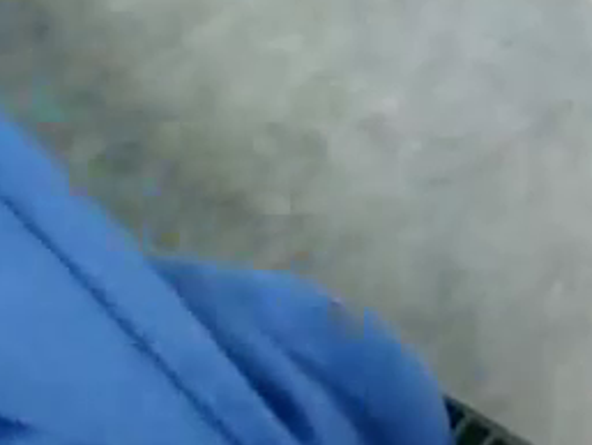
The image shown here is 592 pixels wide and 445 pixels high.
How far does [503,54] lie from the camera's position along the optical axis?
0.312 m

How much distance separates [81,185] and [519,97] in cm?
13.5

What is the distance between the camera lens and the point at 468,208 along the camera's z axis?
296 mm

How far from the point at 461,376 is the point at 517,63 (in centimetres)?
9.9

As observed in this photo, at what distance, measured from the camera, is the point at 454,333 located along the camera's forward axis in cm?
28.6

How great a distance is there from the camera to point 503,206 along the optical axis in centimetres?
30.2

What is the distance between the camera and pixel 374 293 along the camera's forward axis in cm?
27.7

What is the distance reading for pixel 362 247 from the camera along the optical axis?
278 millimetres

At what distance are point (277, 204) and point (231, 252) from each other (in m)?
0.018

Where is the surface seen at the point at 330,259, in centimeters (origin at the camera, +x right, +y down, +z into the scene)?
(0.9, 1.0, 27.3)

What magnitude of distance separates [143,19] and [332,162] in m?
0.059

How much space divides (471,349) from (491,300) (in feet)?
0.053

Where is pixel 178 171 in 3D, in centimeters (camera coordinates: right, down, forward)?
(-2.8, -1.2, 25.9)

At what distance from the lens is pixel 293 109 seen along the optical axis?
27.6cm

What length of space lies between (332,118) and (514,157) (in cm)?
6.2

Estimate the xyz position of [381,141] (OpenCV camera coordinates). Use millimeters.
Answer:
(23, -22, 286)

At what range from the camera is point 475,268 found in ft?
0.961

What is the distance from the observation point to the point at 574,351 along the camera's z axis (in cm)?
30.4
